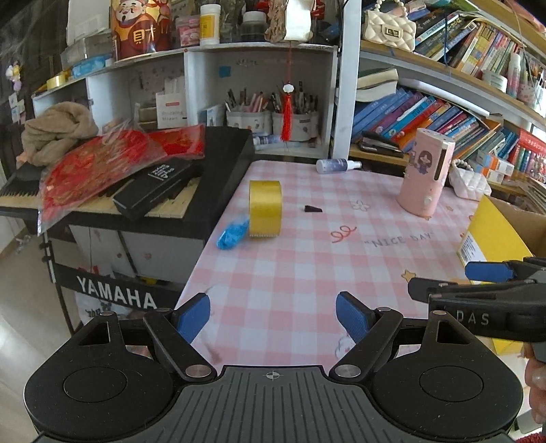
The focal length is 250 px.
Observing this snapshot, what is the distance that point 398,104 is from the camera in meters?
0.569

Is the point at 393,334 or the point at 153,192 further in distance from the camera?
the point at 153,192

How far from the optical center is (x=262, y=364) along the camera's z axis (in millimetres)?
227

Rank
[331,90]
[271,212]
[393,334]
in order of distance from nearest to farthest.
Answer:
[393,334]
[271,212]
[331,90]

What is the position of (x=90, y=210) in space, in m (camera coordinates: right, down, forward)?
(-0.368, -0.049, 0.414)

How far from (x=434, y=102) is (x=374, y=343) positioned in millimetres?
751

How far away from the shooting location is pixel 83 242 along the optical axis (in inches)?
40.16

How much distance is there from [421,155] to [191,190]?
17.27 inches

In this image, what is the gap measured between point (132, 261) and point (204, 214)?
2.786 feet

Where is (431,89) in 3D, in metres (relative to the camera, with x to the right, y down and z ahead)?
(0.407, -0.381, 0.489)

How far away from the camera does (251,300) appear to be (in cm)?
29.0

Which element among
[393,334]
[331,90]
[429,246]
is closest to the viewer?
[393,334]

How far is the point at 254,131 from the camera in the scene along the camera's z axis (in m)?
0.737

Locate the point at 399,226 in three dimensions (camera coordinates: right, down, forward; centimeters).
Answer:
(22.6, -1.7, 42.3)

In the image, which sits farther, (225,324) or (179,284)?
(179,284)

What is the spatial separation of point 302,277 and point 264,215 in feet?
0.308

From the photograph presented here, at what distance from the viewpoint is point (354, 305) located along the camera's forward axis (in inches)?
4.56

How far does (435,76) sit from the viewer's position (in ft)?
1.708

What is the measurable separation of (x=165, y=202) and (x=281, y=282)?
0.266 meters

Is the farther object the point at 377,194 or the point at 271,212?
the point at 377,194

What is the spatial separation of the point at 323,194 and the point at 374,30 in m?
0.416

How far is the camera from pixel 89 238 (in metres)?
0.977

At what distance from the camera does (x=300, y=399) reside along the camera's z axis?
0.050 m
